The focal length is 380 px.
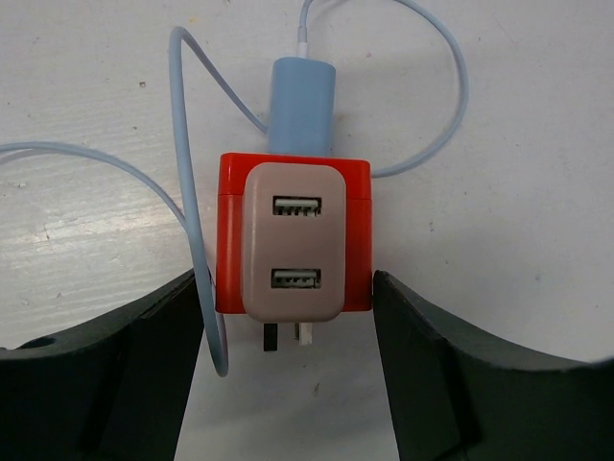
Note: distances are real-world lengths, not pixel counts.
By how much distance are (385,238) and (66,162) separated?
0.544 ft

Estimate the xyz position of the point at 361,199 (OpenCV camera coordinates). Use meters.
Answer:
(0.021, -0.012, 0.139)

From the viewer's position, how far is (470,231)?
21.7 cm

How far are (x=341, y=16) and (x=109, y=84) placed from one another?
0.13 meters

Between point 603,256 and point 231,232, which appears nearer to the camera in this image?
point 231,232

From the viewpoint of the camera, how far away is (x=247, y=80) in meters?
0.20

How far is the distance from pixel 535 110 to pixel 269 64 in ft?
0.54

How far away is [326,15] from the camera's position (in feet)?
0.69

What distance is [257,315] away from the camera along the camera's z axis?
0.383 feet

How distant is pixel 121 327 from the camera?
8.6cm

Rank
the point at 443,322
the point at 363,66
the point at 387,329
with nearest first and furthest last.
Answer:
the point at 443,322
the point at 387,329
the point at 363,66

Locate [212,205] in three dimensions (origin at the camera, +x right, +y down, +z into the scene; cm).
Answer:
(-4.7, -1.4, 19.1)

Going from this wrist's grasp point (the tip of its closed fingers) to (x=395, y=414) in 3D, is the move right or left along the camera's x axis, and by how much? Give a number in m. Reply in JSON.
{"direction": "right", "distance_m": 0.033}

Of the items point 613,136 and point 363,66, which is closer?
point 363,66

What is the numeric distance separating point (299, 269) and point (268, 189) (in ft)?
0.09

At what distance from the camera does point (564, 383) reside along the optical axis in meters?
0.04

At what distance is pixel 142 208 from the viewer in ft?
0.61

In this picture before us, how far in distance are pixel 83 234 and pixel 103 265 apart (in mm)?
17

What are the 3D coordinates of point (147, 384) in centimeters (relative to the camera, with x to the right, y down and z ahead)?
(-3.9, 3.8, 9.3)

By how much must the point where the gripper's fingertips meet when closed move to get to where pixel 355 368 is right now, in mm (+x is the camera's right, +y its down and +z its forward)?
(32, 54, 50)

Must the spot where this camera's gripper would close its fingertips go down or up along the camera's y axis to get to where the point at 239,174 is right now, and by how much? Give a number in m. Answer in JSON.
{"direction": "up", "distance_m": 0.038}

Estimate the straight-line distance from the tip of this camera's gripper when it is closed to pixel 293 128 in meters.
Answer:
0.06

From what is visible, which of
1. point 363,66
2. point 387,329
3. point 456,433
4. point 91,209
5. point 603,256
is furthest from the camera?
point 603,256

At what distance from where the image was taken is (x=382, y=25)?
215 mm

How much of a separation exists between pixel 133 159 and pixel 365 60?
0.448 feet

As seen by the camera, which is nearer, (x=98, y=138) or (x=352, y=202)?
(x=352, y=202)

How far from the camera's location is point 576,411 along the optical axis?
0.141 ft
